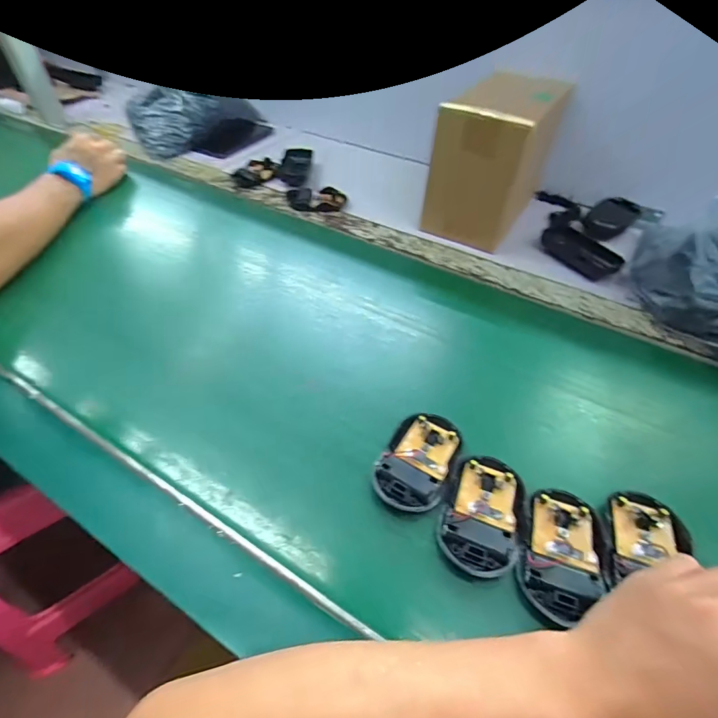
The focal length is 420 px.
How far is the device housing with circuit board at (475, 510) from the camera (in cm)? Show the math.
Edges: (480, 456), (480, 579)
Physical size ≈ 9.6 cm
Apparent size = 579 − 456 = 123 px
Distance = focal length × physical size ÷ apparent size = 420 × 9.6 ÷ 123 = 32.8 cm
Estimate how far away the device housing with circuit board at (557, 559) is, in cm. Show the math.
Edges: (562, 491), (562, 628)
Physical size ≈ 10.1 cm
Apparent size = 628 − 491 = 137 px
Distance = focal length × physical size ÷ apparent size = 420 × 10.1 ÷ 137 = 31.0 cm
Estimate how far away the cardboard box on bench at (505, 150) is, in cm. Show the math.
Edges: (516, 73), (455, 242)
Physical size ≈ 24.2 cm
Apparent size = √((516 − 455)² + (242 − 73)²) = 180 px
Distance = focal length × physical size ÷ apparent size = 420 × 24.2 ÷ 180 = 56.5 cm
